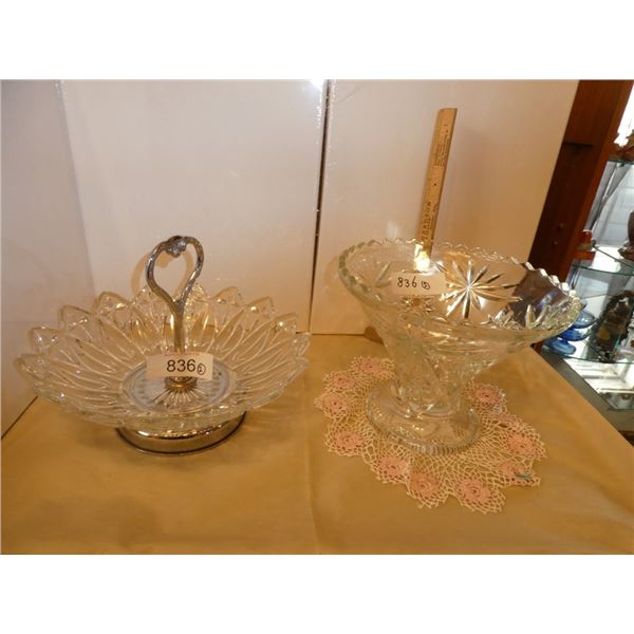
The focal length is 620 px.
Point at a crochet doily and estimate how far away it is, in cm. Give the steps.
Position in the image: (433, 471)
Edge pixels: (315, 404), (539, 480)
Span in the image = √((539 − 315)² + (480 − 404)²) = 237 px
True span ≈ 23.1 cm
Distance from the camera = focal length × true span / span in the image = 620 × 23.1 / 237 = 60.4 cm
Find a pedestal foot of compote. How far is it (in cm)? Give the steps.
Position in the image: (422, 423)
Edge pixels: (366, 405), (474, 439)
Span in the image = √((474 − 366)² + (439 − 405)²) = 113 px
True span ≈ 11.7 cm
Distance from the camera = focal length × true span / span in the image = 620 × 11.7 / 113 = 64.2 cm
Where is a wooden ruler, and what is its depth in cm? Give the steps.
Position in the image: (435, 173)
Edge pixels: (424, 244), (447, 108)
Span in the image = √((447 − 424)² + (244 − 108)²) = 138 px
True span ≈ 16.0 cm
Distance from the camera = focal length × true span / span in the image = 620 × 16.0 / 138 = 71.9 cm
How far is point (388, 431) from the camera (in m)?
0.620
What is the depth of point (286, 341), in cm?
67.7
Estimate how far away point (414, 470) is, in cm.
58.1
